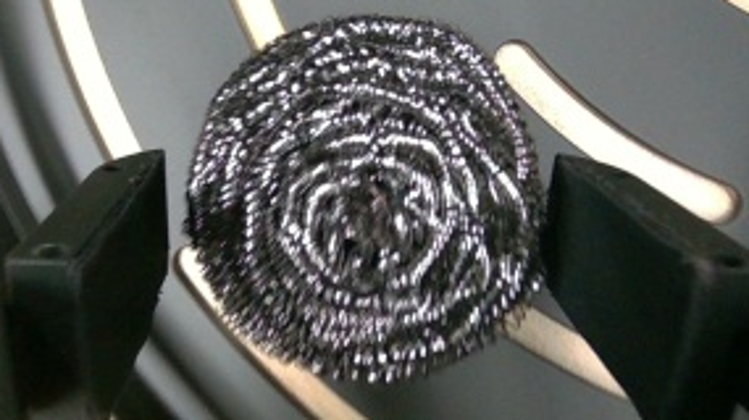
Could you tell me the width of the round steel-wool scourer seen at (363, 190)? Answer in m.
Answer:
0.048 m
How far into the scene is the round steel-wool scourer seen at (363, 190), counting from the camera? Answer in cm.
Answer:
7.2 cm
